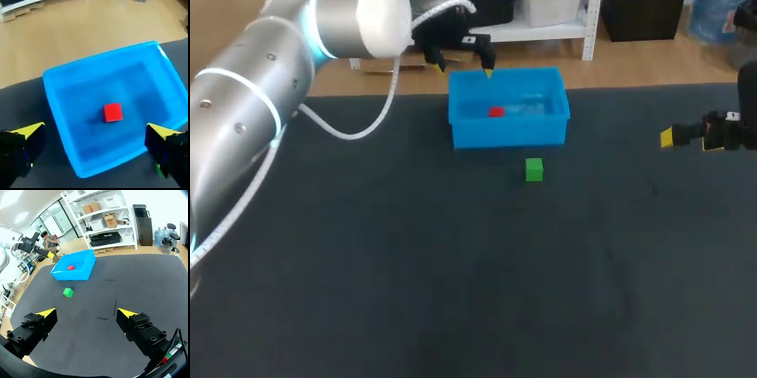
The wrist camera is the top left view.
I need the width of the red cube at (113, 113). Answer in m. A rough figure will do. 0.03 m
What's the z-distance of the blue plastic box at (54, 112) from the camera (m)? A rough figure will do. 0.18 m
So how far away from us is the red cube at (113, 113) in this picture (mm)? 225 mm
